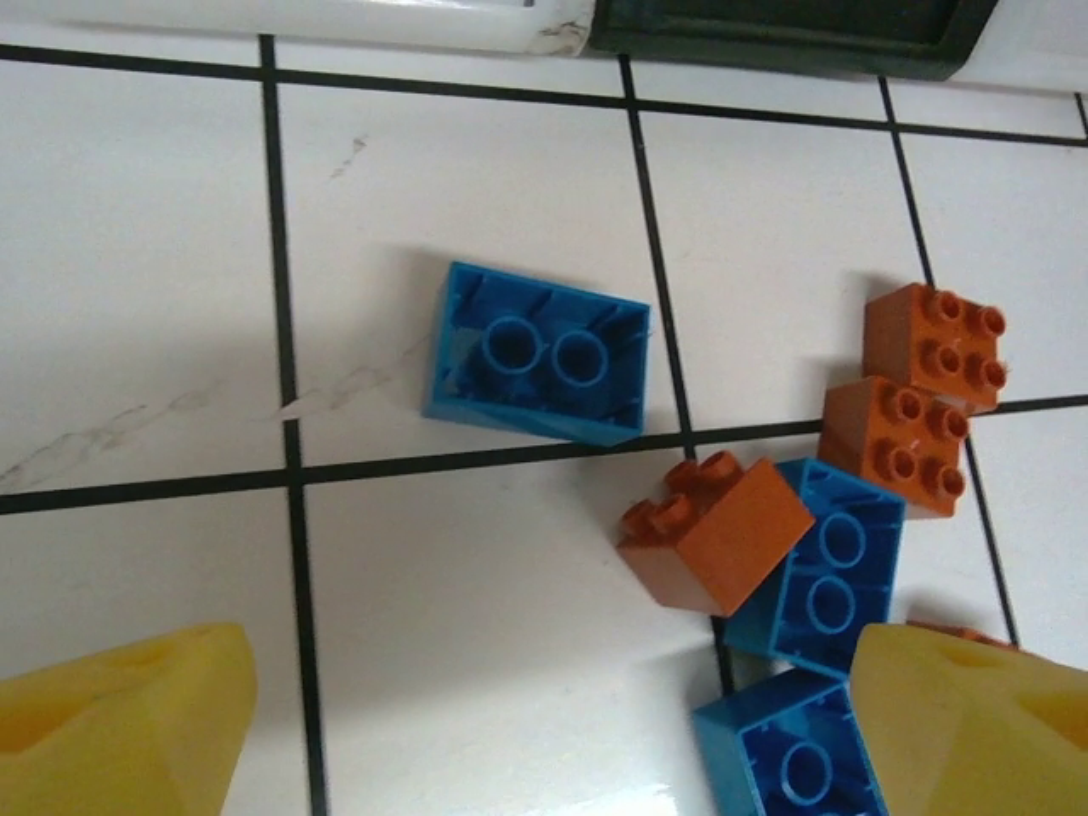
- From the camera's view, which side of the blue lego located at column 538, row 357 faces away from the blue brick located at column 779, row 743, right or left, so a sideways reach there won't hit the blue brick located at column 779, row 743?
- left
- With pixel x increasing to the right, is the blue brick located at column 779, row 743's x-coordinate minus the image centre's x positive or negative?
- positive
